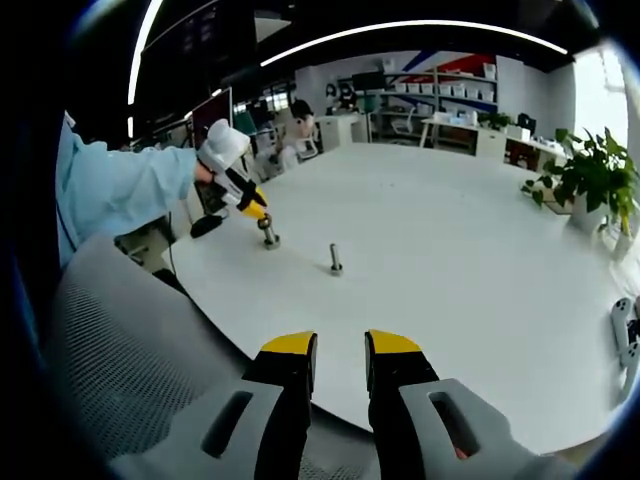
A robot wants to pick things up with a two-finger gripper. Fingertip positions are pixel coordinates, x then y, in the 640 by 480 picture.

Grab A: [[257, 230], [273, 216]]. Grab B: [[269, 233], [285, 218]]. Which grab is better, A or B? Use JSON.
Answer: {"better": "A", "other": "misses"}

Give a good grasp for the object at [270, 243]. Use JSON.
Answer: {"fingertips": [[256, 233], [277, 214]]}

